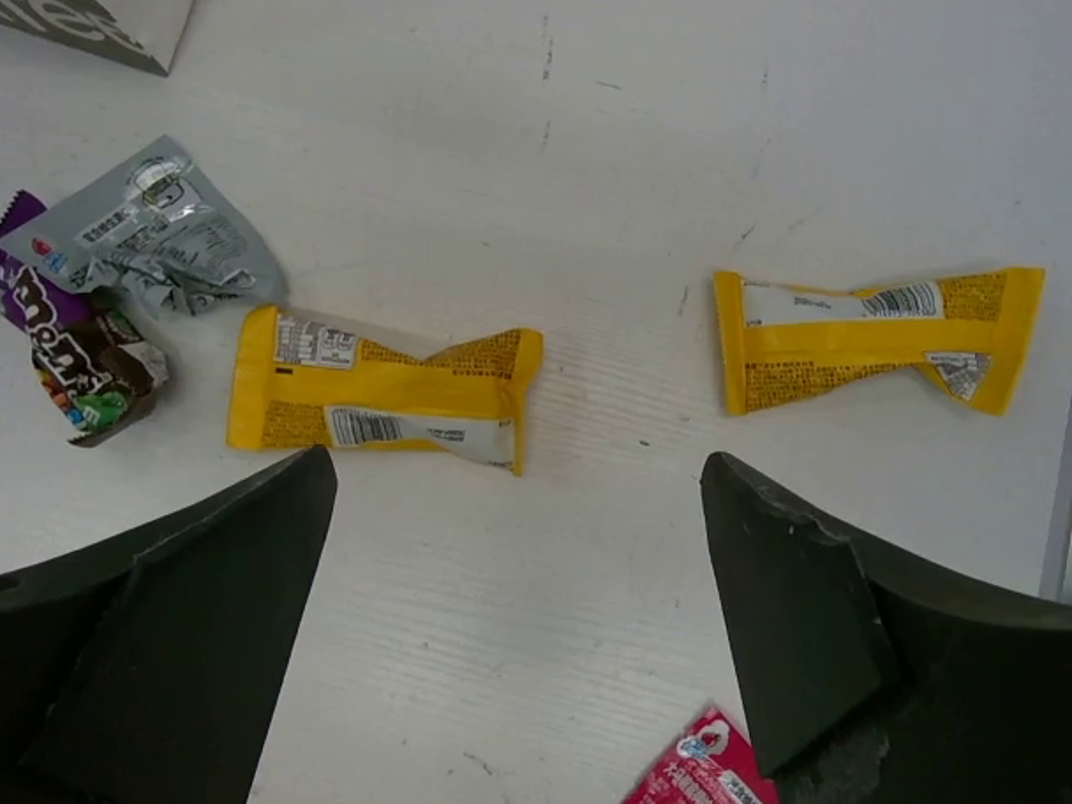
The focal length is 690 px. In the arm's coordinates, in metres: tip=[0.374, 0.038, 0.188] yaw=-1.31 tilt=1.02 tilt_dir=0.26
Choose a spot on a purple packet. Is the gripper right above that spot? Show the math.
Purple packet: at (99, 371)
Spot straight below the gripper: (534, 476)
Error right in the picture ≈ -0.181 m
Error up in the picture ≈ 0.042 m
Picture right, in the arm's axes = (cos(yaw), sin(yaw)) = (cos(-1.31), sin(-1.31)) = (0.258, -0.966)
Picture up, in the arm's axes = (-sin(yaw), cos(yaw)) = (0.966, 0.258)
Move = error right * picture right + error up * picture up = -0.181 * (0.258, -0.966) + 0.042 * (0.966, 0.258) = (-0.006, 0.186) m
New position = tip + move = (0.374, 0.038) + (-0.006, 0.186) = (0.368, 0.224) m
Distance to move = sqrt((-0.006)^2 + 0.186^2) = 0.186 m
Lined up (within 0.02 m)? 0.186 >= 0.02, so no
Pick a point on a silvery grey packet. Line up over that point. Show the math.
Silvery grey packet: at (150, 231)
Spot straight below the gripper: (534, 476)
Error right in the picture ≈ -0.175 m
Error up in the picture ≈ 0.109 m
Picture right, in the arm's axes = (cos(yaw), sin(yaw)) = (cos(-1.31), sin(-1.31)) = (0.258, -0.966)
Picture up, in the arm's axes = (-sin(yaw), cos(yaw)) = (0.966, 0.258)
Move = error right * picture right + error up * picture up = -0.175 * (0.258, -0.966) + 0.109 * (0.966, 0.258) = (0.060, 0.197) m
New position = tip + move = (0.374, 0.038) + (0.060, 0.197) = (0.434, 0.235) m
Distance to move = sqrt(0.060^2 + 0.197^2) = 0.206 m
Already lined up (within 0.02 m)? 0.206 >= 0.02, so no
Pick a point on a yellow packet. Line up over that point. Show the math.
Yellow packet: at (797, 344)
Spot straight below the gripper: (534, 476)
Error right in the picture ≈ 0.113 m
Error up in the picture ≈ 0.056 m
Picture right, in the arm's axes = (cos(yaw), sin(yaw)) = (cos(-1.31), sin(-1.31)) = (0.258, -0.966)
Picture up, in the arm's axes = (-sin(yaw), cos(yaw)) = (0.966, 0.258)
Move = error right * picture right + error up * picture up = 0.113 * (0.258, -0.966) + 0.056 * (0.966, 0.258) = (0.083, -0.095) m
New position = tip + move = (0.374, 0.038) + (0.083, -0.095) = (0.457, -0.057) m
Distance to move = sqrt(0.083^2 + (-0.095)^2) = 0.126 m
Already lined up (within 0.02 m)? 0.126 >= 0.02, so no
